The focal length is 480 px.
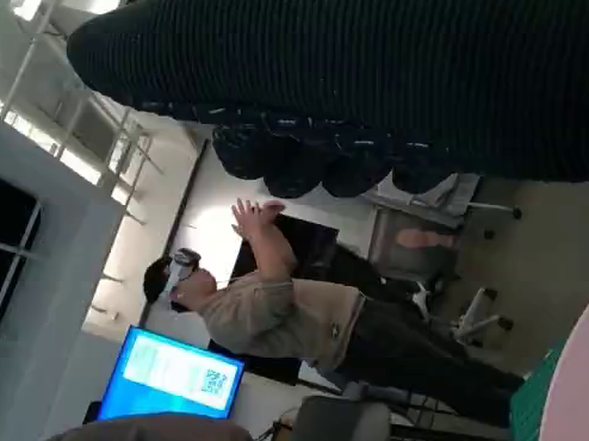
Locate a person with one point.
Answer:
[292,316]

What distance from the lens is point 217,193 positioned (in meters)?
4.413

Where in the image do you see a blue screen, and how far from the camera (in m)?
(175, 374), 2.910 m

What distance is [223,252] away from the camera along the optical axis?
4283 mm

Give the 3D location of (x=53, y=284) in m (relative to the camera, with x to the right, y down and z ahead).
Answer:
(-1.694, 0.449, 3.327)

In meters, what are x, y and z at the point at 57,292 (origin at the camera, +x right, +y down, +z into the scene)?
(-1.664, 0.508, 3.330)

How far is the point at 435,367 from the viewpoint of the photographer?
5.361ft

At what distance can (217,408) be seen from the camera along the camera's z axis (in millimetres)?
2842

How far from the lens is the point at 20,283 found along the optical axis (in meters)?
3.267

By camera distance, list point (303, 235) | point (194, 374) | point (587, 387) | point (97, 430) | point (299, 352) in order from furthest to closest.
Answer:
point (303, 235) > point (194, 374) > point (299, 352) > point (97, 430) > point (587, 387)

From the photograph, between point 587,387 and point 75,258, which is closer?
point 587,387

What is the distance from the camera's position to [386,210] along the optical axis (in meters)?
4.283

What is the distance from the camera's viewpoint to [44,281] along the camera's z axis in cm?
331.0

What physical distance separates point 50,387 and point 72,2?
246.9 cm

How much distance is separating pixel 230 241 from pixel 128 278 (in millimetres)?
963

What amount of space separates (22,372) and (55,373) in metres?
0.207

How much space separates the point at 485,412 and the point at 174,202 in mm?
3335

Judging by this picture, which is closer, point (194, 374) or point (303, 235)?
point (194, 374)

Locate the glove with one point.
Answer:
(411,64)

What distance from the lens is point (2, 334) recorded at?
3186mm
